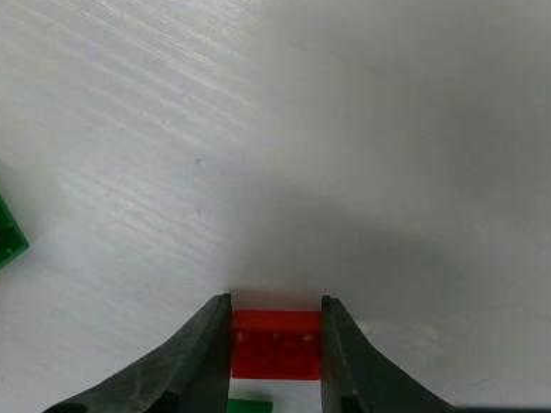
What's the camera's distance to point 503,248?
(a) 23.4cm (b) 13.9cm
(b) 13.9cm
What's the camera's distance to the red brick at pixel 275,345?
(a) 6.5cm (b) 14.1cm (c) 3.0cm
(b) 14.1cm
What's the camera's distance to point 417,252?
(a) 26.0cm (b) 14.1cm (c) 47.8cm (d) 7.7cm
(b) 14.1cm
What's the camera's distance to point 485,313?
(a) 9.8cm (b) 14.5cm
(b) 14.5cm
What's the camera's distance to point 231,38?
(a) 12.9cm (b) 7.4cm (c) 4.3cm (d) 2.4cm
(a) 12.9cm
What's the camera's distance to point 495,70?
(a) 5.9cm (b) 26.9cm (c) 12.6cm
(c) 12.6cm
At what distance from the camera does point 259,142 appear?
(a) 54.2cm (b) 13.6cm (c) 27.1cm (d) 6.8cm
(b) 13.6cm
